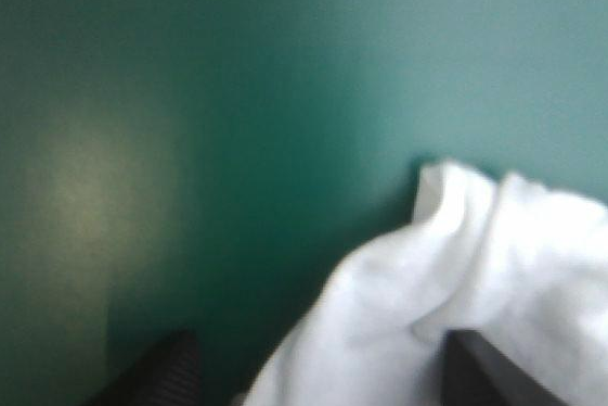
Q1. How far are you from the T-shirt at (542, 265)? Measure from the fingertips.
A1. The fingertips are 52 mm from the T-shirt at (542, 265).

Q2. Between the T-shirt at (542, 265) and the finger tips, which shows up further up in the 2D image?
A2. The T-shirt at (542, 265) is further up in the 2D image.

